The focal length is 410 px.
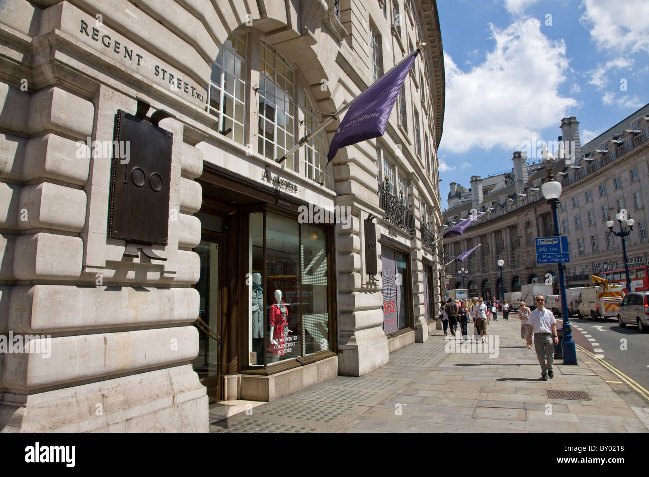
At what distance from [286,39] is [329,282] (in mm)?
6011

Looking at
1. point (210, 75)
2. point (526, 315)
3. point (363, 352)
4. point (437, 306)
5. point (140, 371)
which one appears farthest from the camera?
point (437, 306)

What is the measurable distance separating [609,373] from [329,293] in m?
7.57

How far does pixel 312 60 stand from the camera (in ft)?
33.0

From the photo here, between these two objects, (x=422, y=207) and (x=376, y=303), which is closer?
(x=376, y=303)

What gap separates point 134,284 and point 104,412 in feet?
4.48

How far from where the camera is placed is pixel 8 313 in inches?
155

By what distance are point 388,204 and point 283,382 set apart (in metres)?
8.71

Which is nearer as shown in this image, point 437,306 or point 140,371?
point 140,371

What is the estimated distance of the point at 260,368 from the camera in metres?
8.17

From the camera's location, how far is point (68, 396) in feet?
13.0

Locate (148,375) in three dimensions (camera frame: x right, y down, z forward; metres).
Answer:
(-2.03, 1.58, 4.79)

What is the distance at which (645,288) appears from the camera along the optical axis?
35031mm

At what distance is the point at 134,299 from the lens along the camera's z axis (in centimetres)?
468

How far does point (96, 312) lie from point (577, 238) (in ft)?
261

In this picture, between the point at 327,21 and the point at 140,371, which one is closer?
the point at 140,371

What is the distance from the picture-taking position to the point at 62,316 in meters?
3.97

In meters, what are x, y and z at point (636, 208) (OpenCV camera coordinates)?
(40.98, -3.97, 54.50)

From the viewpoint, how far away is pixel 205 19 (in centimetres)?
607

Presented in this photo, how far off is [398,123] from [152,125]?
13.9 m

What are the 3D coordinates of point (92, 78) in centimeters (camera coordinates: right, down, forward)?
(-249, -172, 445)

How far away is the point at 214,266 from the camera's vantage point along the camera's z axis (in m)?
8.24

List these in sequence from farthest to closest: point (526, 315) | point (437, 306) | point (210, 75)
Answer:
point (437, 306) → point (526, 315) → point (210, 75)
